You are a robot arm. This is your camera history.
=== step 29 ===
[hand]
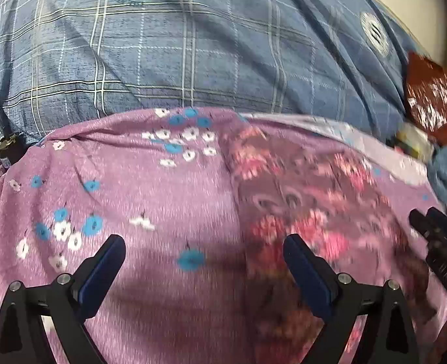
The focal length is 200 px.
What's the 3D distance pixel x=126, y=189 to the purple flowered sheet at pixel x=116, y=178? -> About 2.5 centimetres.
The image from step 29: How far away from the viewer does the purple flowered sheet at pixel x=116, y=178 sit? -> About 21.6 centimetres.
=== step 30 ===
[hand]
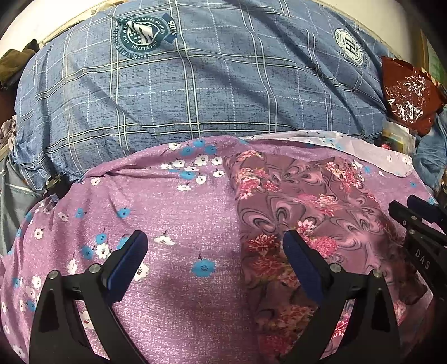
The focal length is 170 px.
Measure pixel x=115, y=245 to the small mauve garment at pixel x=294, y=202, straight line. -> About 20.9 centimetres.
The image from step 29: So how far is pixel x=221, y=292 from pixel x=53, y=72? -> About 39.4 centimetres.
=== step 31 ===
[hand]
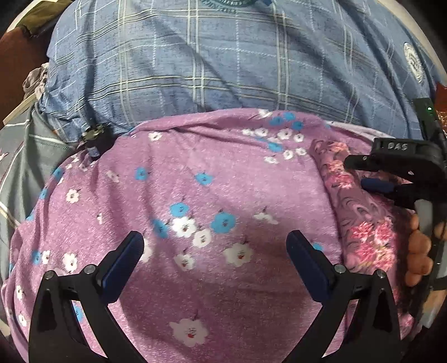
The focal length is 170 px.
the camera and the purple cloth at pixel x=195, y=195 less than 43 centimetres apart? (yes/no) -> Yes.
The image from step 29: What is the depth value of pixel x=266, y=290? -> About 12.0 centimetres.
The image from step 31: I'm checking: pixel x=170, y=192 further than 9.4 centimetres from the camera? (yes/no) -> Yes.
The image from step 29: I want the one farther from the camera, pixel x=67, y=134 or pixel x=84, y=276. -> Pixel x=67, y=134.
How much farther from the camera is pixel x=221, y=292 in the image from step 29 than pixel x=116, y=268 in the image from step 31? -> 7.0 centimetres.
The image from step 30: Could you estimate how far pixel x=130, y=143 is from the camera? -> About 29.6 centimetres.
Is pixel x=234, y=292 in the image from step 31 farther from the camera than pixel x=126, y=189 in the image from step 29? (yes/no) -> No.
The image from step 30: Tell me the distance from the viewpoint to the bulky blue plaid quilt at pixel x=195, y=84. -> About 28.3 centimetres.
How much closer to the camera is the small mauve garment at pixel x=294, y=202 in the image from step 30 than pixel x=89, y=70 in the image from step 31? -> 5.4 centimetres.
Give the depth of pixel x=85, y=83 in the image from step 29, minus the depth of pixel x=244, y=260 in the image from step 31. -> 9.4 centimetres.
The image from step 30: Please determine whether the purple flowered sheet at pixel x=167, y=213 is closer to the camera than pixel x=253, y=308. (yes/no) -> No.
